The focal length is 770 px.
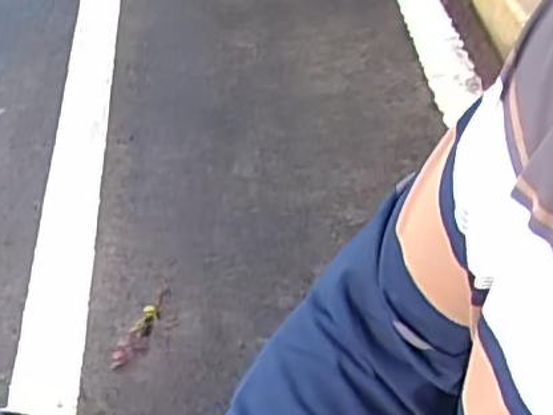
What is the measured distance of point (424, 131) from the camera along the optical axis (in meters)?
2.632

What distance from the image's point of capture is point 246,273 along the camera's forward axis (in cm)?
203.7

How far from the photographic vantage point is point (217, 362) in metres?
1.813

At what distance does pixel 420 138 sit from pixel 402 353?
2.225m

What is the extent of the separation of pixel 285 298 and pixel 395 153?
2.503ft

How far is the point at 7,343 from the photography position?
1914 mm

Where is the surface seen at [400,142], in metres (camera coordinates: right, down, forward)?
(0.413, -0.214, 2.543)

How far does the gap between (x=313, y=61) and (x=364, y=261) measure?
2606 mm

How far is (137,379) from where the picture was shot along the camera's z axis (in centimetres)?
177.1

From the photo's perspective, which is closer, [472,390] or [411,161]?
[472,390]

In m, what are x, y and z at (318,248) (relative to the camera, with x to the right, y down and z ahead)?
(0.116, 0.113, 2.130)

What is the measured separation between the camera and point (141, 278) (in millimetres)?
1964

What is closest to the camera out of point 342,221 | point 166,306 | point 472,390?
point 472,390

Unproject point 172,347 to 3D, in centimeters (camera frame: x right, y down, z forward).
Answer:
(-24.8, 33.3, 182.3)

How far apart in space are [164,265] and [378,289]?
169.1 centimetres

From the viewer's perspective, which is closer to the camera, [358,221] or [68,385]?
[68,385]

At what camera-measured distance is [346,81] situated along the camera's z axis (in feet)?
9.478

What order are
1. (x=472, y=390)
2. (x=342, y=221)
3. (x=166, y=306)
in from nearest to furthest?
(x=472, y=390)
(x=166, y=306)
(x=342, y=221)

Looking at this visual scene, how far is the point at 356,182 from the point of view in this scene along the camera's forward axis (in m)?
2.364

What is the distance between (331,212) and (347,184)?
0.516 feet

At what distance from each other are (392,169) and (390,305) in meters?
2.077

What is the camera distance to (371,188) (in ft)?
7.693

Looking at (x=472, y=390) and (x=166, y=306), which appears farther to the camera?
(x=166, y=306)
